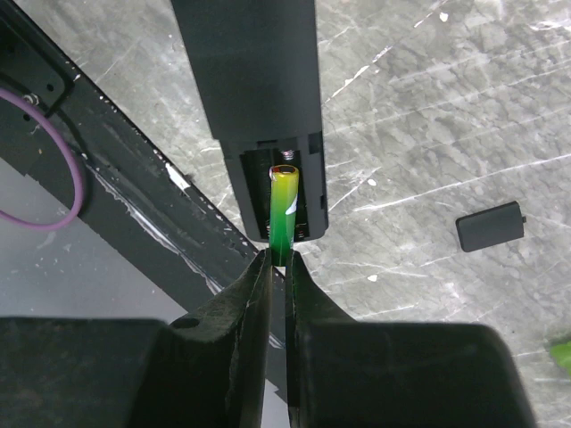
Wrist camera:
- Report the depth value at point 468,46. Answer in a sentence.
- The scene depth at point 468,46 is 10.8 inches.
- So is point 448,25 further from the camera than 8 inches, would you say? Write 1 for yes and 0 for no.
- 1
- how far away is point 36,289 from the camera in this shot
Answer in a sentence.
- Along the camera's viewing axis, point 36,289 is 16.1 inches out.
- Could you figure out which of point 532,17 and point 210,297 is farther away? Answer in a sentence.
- In terms of distance to the camera, between point 532,17 and point 210,297 the larger belongs to point 210,297.
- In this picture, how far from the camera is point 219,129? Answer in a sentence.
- Measured from the camera, point 219,129 is 4.5 inches away.
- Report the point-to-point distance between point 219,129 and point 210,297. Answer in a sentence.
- Point 210,297 lies at a distance from point 219,129 of about 12.2 inches.
